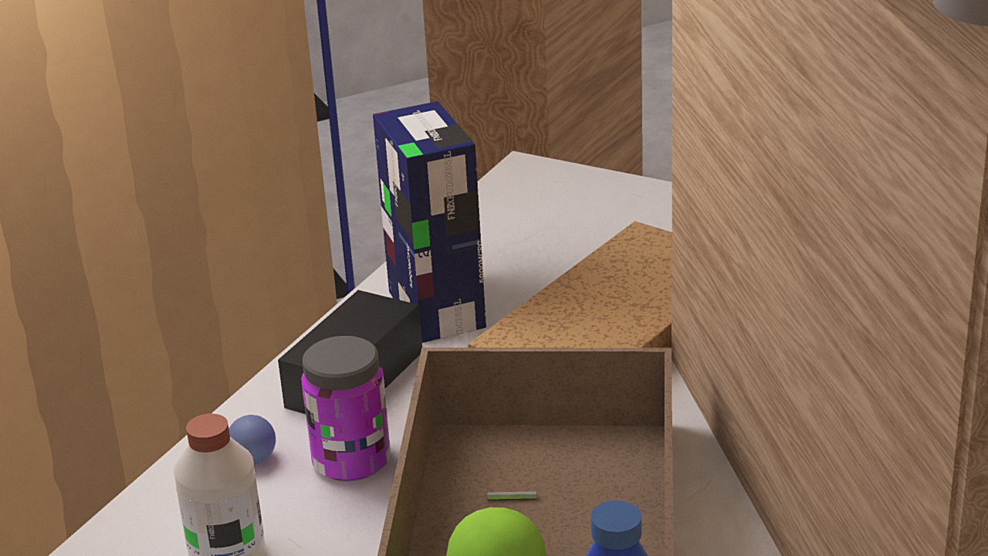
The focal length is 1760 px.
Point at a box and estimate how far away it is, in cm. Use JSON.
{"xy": [431, 218], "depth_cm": 150.7}
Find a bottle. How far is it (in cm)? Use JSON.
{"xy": [218, 493], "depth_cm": 125.8}
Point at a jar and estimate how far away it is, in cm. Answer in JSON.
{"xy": [345, 408], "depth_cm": 135.1}
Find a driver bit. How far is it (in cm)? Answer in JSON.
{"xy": [512, 496], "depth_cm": 135.3}
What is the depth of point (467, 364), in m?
1.416
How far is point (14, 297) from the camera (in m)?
1.627
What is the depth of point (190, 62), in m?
1.789
